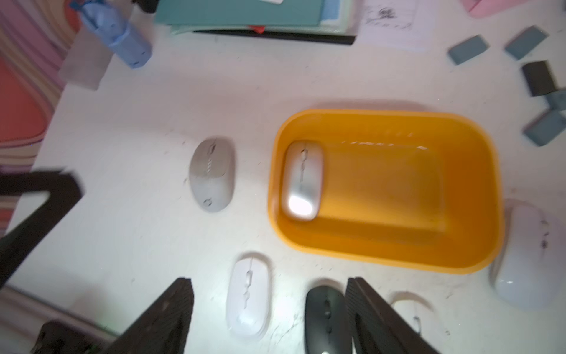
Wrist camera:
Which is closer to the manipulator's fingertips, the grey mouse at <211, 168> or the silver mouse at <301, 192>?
The silver mouse.
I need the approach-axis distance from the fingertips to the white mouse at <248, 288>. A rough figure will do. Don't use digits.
One hundred twenty millimetres.
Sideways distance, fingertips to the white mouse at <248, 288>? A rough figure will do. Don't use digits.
Left thirty-nine millimetres.
